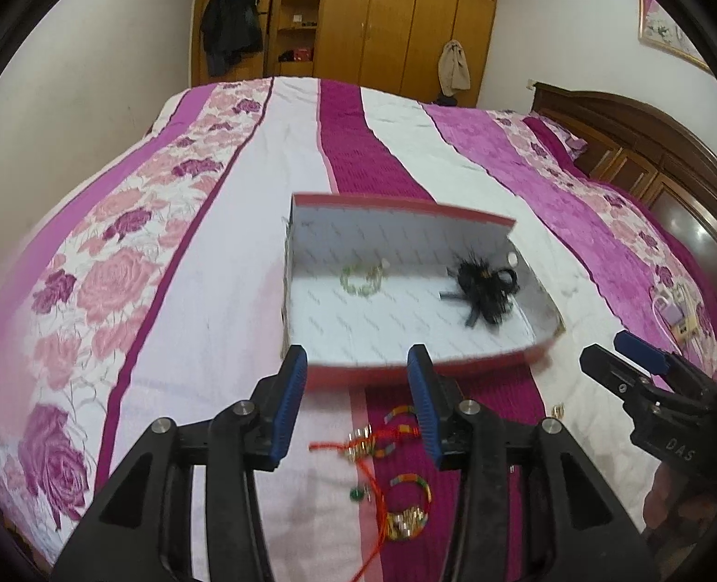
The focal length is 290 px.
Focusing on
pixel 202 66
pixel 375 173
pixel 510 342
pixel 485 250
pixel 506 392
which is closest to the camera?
pixel 506 392

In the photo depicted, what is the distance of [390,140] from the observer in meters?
0.768

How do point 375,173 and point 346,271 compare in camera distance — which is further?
point 375,173

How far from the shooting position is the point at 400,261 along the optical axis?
0.345m

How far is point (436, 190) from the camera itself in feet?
1.725

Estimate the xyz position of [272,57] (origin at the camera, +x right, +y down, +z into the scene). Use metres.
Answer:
(-0.842, -2.311, 2.003)

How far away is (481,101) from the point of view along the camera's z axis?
6.915ft

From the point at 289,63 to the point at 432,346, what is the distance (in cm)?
277.7

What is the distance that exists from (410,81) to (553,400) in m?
2.712

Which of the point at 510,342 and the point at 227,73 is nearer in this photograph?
the point at 510,342

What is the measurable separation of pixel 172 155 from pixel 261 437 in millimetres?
724

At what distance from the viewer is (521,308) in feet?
1.028

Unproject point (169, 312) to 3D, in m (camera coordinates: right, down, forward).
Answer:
(-0.187, 0.023, 0.235)

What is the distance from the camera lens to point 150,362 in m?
0.195

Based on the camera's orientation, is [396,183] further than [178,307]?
Yes

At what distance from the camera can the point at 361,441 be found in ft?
0.613

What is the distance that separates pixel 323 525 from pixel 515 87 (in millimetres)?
2688

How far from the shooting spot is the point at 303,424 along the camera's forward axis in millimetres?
192

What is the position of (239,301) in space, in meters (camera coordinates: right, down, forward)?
(-0.117, 0.011, 0.262)

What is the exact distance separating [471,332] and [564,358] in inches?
5.18

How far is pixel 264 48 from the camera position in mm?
1909

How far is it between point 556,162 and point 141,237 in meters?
1.578

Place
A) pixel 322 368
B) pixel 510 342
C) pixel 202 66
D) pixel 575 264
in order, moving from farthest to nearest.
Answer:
1. pixel 202 66
2. pixel 575 264
3. pixel 510 342
4. pixel 322 368
